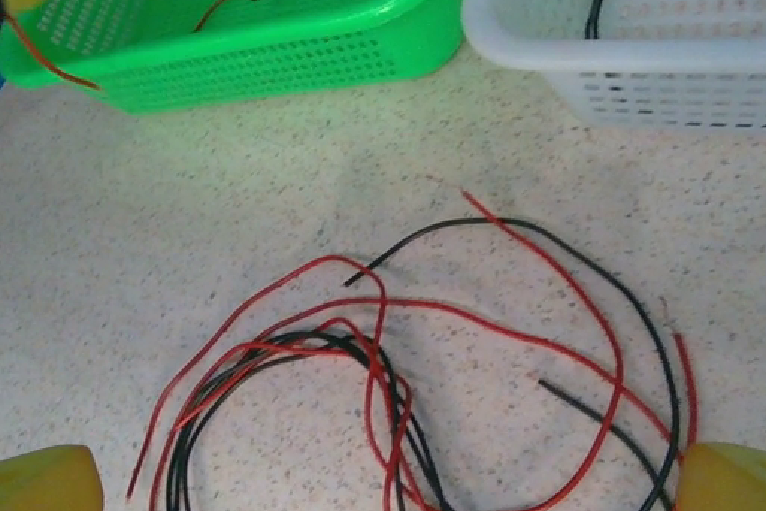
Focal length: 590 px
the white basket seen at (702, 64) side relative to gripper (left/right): right
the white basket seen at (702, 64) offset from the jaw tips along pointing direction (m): 0.141
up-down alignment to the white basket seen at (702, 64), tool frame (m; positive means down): -0.044
